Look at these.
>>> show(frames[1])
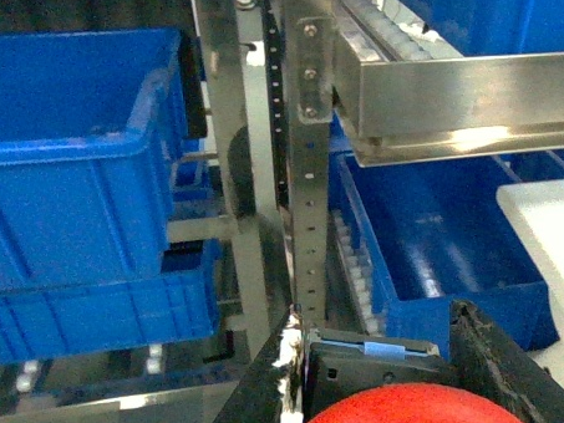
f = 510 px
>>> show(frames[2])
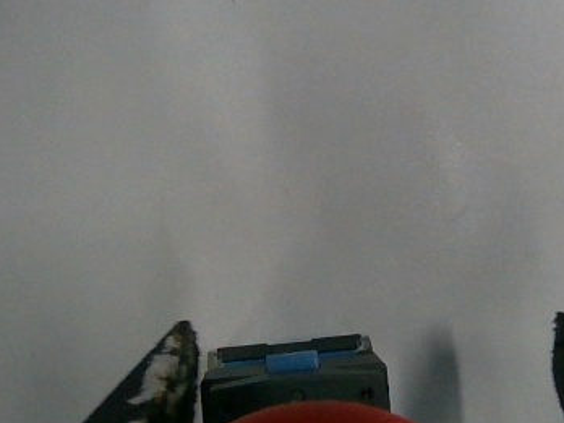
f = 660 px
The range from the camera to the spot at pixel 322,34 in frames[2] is 5 inches.
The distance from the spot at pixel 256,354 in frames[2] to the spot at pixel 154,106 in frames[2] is 2 inches.
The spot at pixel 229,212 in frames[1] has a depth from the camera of 26 inches.
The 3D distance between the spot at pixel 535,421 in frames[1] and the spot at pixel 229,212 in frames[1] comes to 24 inches.
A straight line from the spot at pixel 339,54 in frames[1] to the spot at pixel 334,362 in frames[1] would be 19 inches long.
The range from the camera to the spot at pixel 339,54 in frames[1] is 21 inches.
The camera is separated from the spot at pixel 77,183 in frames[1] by 18 inches.
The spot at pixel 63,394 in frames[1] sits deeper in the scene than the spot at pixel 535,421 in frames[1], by 33 inches.
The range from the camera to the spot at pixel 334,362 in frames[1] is 3 inches.
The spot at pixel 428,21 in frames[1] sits 22 inches from the camera.
